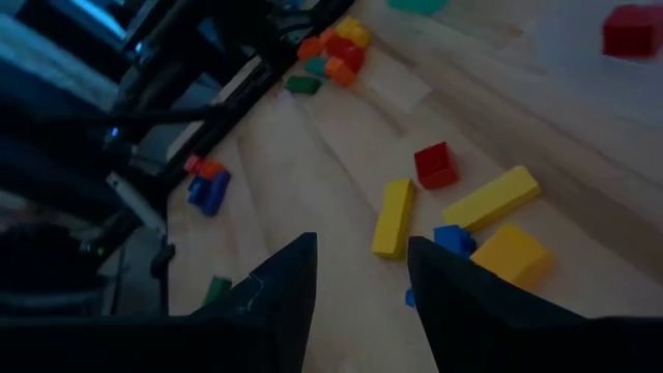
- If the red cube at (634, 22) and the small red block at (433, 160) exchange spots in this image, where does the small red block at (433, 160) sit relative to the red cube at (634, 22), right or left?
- right
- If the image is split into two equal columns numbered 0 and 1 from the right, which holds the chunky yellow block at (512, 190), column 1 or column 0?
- column 0
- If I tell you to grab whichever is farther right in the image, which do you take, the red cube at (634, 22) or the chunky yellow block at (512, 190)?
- the red cube
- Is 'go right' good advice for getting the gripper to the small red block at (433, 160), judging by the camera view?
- yes
